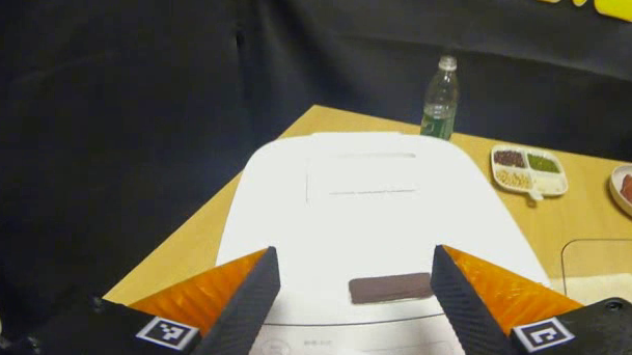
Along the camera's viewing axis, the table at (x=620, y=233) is 34.4 cm out.
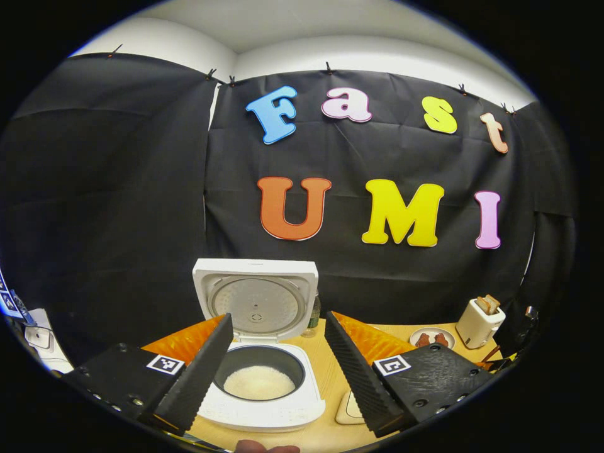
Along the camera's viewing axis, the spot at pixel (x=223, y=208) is 82.8 cm out.
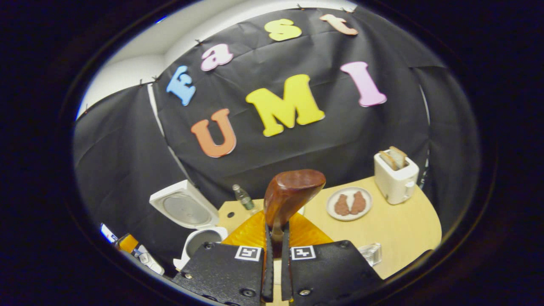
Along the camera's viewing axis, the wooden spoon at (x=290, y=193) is 7.3 cm out.
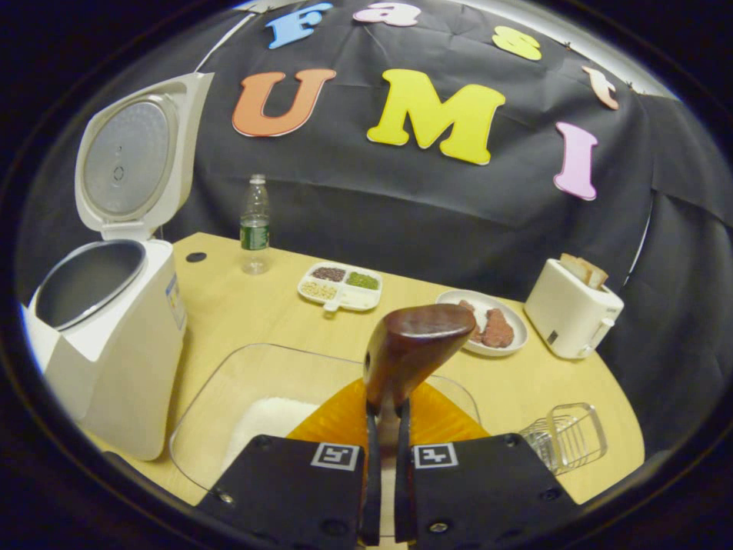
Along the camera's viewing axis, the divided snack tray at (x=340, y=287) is 48.0 cm out.
